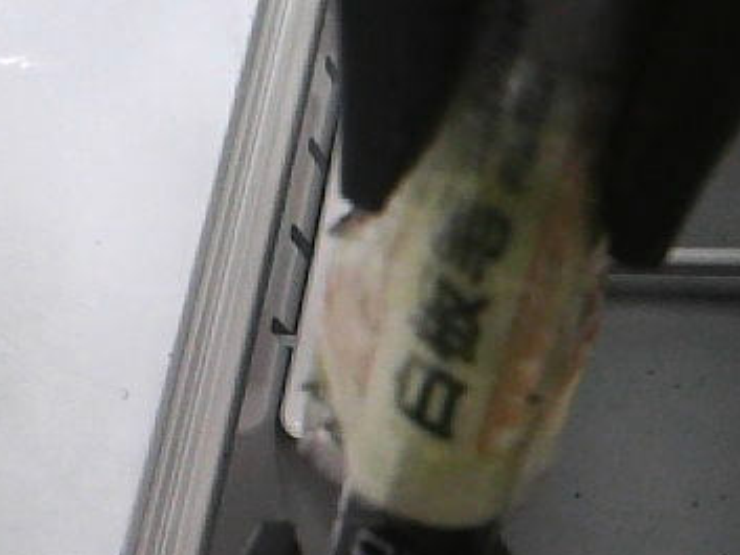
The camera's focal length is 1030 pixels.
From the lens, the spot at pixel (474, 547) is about 9.2cm away.
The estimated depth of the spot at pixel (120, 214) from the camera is 25.5cm.
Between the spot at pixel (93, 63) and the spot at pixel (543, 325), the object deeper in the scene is the spot at pixel (93, 63).
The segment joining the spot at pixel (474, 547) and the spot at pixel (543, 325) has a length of 2.2cm.
